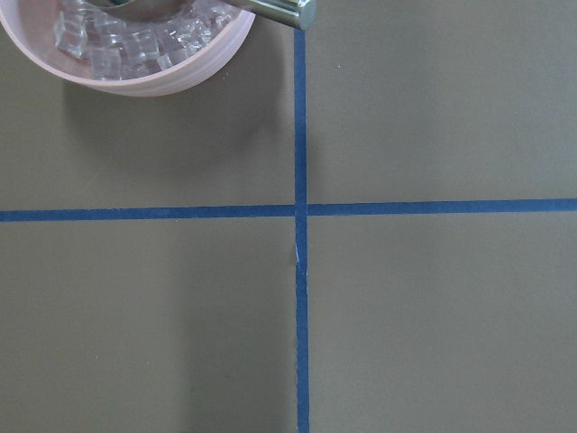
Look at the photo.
Guess how far point (354, 242) is from the lens. I need it in cm. No need to be exact. -> 35
Give me the range from the camera to point (239, 300). I need it in cm. No need to be exact. -> 35
So how far away from us is point (313, 400) in this picture (cm)? No need to be exact. -> 34
Looking at this photo, what's the depth of point (80, 410) (cm)? No need to be exact. -> 36
Is the separation between point (443, 360) and the camera under 50 centimetres? -> Yes.
Tell me if point (90, 300) is nearer to the camera than 88 centimetres. -> Yes.
i need the depth for point (422, 161)
I need it in cm. No need to be exact. -> 35
